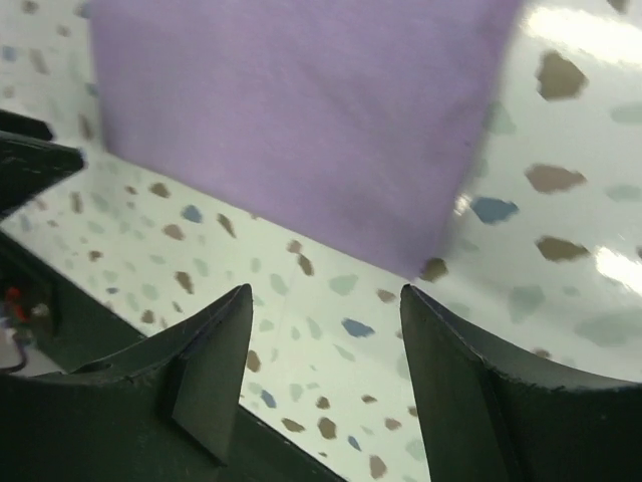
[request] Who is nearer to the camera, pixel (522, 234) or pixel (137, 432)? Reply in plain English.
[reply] pixel (137, 432)
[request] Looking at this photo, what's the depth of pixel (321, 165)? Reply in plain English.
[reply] It's 8.1 in away.
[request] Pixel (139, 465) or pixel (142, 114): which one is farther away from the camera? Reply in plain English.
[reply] The more distant is pixel (142, 114).
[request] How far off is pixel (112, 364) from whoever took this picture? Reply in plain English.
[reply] Estimated at 3.0 in.
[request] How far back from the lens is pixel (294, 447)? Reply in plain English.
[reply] Estimated at 11.6 in.
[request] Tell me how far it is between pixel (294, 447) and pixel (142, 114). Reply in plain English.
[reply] Roughly 10.2 in in a straight line.
